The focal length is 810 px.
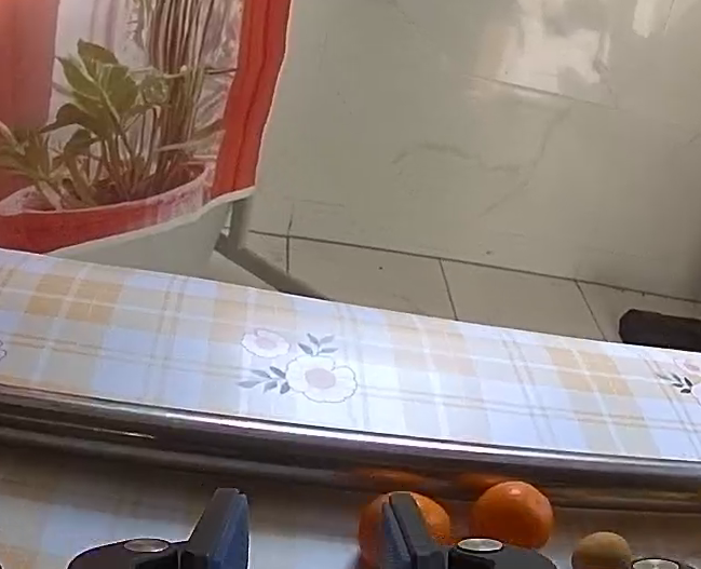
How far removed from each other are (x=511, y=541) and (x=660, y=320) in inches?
52.29

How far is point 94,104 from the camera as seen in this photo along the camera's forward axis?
37.31 inches

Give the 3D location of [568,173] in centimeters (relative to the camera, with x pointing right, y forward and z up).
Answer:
(42.5, 152.8, 21.8)

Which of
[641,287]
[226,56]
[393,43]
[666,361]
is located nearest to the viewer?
[666,361]

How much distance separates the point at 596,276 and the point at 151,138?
3.315ft

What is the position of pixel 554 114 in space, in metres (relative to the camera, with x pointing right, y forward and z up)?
(0.383, 1.462, 0.319)

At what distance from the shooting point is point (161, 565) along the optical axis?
10.3 cm

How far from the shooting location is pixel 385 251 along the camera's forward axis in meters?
1.58

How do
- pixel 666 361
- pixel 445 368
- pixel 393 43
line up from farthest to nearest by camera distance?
pixel 393 43 → pixel 666 361 → pixel 445 368

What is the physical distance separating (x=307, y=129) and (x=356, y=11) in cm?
23.1

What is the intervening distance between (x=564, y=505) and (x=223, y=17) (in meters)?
0.85

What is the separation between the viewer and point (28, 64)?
847mm

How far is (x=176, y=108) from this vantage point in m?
1.05

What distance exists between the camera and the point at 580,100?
144.8 cm

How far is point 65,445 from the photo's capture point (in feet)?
1.09

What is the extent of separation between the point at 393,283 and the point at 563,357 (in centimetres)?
99.8

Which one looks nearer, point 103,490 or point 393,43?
point 103,490

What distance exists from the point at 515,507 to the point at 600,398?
0.17m

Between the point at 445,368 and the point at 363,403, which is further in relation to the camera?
the point at 445,368

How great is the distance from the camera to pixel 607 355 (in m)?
0.52

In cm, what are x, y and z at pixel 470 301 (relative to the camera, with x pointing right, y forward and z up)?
(22.5, 151.1, -3.2)

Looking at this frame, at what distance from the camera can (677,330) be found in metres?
1.52

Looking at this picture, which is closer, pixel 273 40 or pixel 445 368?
pixel 445 368
